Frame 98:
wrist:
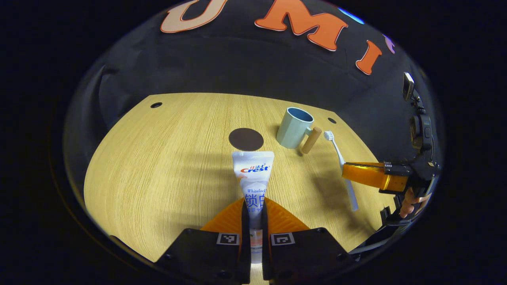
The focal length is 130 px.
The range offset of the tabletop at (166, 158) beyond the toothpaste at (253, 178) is 11.2 centimeters.
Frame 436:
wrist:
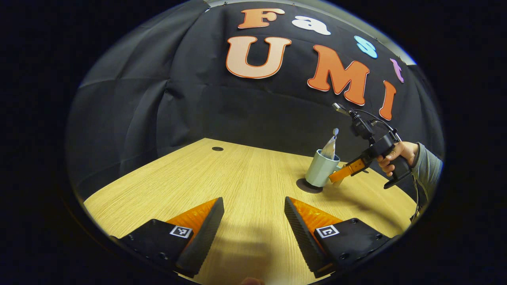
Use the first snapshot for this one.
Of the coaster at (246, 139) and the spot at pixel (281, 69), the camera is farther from the spot at pixel (281, 69).
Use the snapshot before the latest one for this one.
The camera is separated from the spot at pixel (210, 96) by 48.3 centimeters.
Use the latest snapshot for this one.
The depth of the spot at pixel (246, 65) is 47.5 centimeters.
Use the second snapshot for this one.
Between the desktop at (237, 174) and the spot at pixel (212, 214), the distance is 28.0 centimeters.
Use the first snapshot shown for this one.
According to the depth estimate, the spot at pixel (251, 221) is 10.9 centimeters from the camera.
